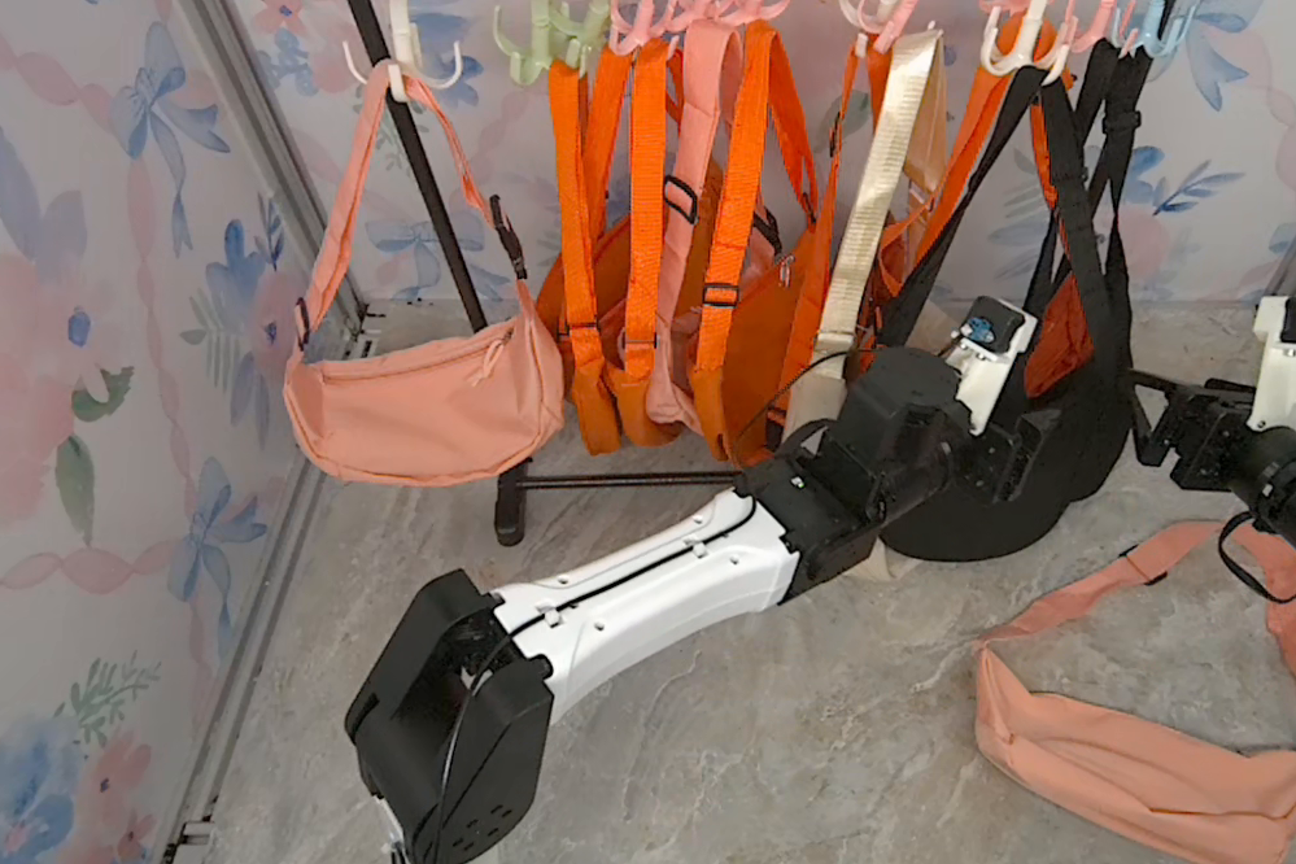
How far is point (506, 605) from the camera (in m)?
0.49
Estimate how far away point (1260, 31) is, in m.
0.99
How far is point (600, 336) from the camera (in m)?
0.87
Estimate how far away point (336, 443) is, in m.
0.90
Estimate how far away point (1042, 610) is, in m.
0.96
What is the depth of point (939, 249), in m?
0.82
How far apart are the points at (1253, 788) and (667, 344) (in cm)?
63.4
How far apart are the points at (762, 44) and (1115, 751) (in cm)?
66.2
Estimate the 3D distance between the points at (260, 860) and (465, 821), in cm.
49.6
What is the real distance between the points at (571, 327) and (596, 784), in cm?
40.9
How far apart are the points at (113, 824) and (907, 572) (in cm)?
73.9
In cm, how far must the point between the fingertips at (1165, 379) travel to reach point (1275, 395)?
10.6
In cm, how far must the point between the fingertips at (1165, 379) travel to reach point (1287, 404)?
10.9
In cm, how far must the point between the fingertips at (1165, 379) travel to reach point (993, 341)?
18.2
